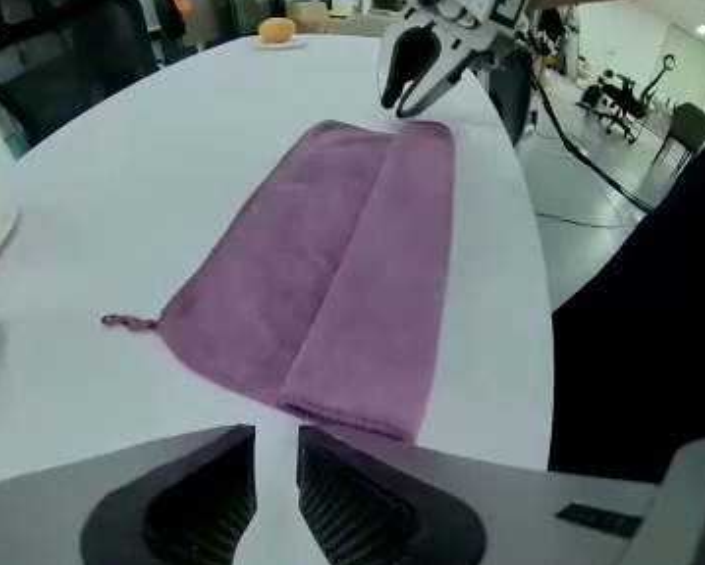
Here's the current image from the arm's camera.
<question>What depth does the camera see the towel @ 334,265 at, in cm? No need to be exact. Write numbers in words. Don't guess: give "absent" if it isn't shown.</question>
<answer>Nineteen centimetres</answer>
